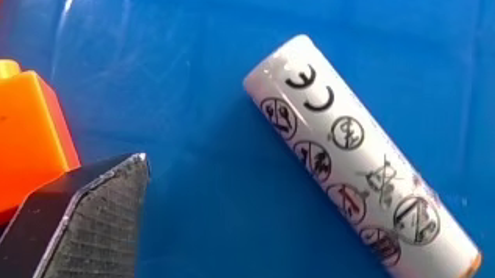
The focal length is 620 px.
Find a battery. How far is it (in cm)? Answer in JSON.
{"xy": [398, 217], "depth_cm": 10.7}
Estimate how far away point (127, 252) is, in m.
0.090
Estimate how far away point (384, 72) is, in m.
0.125
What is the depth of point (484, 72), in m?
0.127
